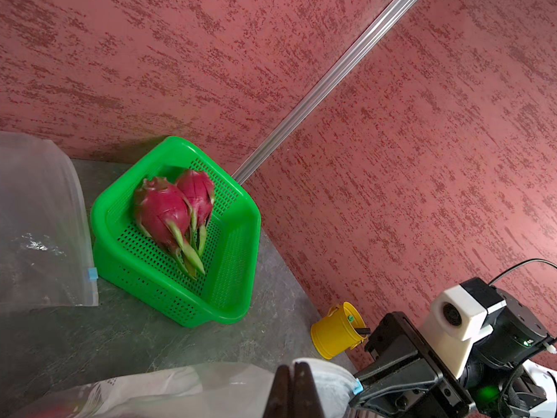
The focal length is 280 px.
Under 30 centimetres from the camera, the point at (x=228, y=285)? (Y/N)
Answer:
N
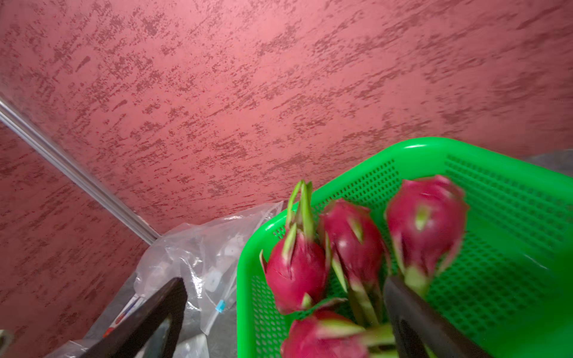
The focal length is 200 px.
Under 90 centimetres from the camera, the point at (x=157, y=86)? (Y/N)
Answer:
Y
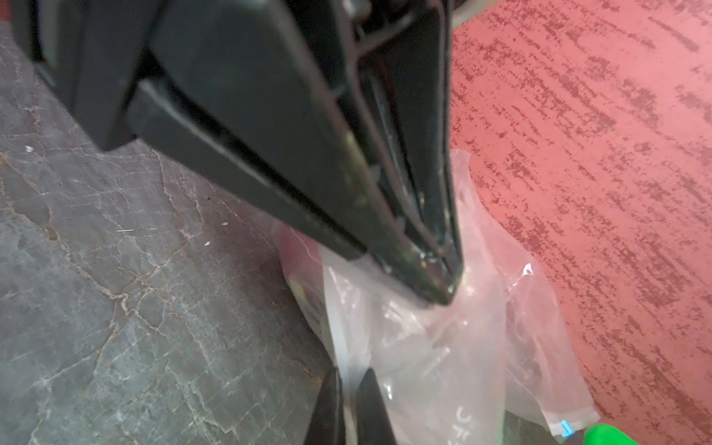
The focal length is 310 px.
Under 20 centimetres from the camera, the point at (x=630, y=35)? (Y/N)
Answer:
N
